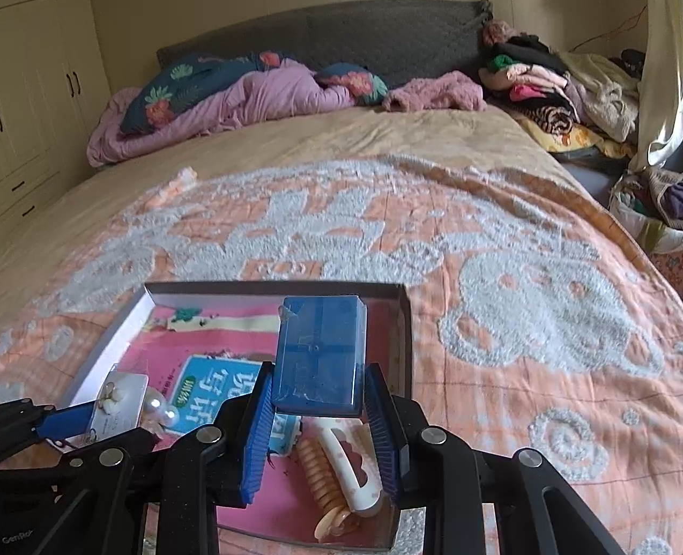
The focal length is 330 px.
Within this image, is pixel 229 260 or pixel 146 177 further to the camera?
pixel 146 177

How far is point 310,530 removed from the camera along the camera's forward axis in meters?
0.166

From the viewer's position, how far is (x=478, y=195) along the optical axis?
0.518 m

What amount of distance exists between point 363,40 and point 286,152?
4.023ft

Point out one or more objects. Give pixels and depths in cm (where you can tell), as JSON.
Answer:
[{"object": "bed", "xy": [431, 218], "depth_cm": 47.0}, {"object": "blue transparent case", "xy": [318, 357]}]

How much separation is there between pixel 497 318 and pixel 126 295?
1.490 ft

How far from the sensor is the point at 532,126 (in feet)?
3.646

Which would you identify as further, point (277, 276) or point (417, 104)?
point (417, 104)

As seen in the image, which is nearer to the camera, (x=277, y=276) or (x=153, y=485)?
(x=153, y=485)

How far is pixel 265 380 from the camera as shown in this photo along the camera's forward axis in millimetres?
101

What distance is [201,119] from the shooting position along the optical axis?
4.096 ft

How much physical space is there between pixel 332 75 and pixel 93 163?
125.0 cm

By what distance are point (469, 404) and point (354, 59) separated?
187.8cm

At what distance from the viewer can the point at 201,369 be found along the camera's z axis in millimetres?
277

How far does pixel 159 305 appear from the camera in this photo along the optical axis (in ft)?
1.177

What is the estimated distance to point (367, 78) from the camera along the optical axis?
1.235 m

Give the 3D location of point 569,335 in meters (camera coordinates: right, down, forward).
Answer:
(0.228, 0.055, 0.267)

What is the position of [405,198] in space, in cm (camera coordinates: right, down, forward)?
(10.6, -13.1, 52.9)
